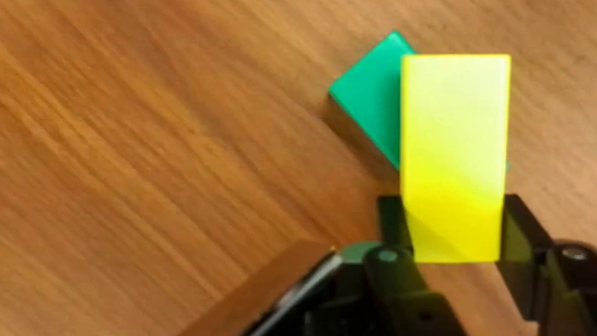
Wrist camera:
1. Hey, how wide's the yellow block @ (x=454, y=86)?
2.9 cm
